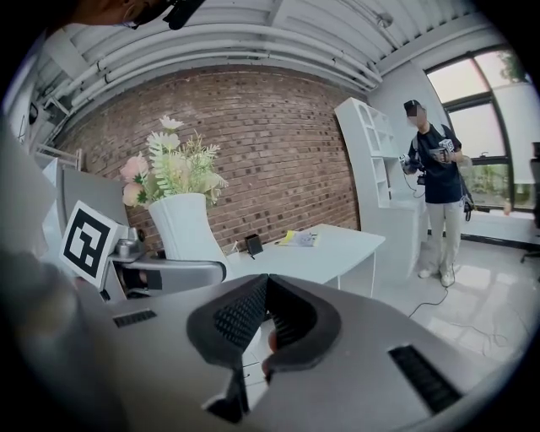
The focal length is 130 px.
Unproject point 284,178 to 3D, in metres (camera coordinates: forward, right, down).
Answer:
(1.035, 0.113, -0.304)

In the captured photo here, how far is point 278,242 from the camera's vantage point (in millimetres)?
958

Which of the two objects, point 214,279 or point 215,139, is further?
point 215,139

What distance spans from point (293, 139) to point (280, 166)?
0.301 m

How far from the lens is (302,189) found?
1.095m

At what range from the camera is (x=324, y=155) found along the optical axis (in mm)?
1155

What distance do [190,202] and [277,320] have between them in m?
0.145

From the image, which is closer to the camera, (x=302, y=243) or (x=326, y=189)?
(x=302, y=243)

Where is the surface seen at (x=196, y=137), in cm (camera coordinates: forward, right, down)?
(78.8, -56.4, -57.8)

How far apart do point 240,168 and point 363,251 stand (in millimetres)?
956

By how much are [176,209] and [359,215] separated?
1.733 meters

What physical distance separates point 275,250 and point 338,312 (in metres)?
0.818

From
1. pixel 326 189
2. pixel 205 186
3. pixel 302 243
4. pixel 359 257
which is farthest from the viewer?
pixel 326 189

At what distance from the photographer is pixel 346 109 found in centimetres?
97.6

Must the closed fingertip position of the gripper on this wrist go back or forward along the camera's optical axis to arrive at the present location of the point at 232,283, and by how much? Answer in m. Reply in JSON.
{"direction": "back", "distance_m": 0.019}

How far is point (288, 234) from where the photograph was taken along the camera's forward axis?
3.235 ft

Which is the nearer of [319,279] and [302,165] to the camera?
[319,279]

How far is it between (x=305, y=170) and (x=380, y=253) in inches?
47.88

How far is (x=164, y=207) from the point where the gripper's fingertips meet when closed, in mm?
122

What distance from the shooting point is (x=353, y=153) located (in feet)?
3.711

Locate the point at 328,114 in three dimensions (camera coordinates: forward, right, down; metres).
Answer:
(1.154, 0.654, -1.148)

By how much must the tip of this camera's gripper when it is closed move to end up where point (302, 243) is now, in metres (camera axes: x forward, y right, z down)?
(0.694, 0.209, 0.133)

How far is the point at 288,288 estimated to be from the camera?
0.265ft

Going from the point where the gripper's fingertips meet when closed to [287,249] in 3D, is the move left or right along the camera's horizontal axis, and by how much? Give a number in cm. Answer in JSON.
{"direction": "right", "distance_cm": 11.2}

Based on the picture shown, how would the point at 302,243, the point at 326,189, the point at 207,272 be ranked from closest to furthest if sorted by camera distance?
the point at 207,272 → the point at 302,243 → the point at 326,189

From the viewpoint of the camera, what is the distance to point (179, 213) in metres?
0.118

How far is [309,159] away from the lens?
1.101m
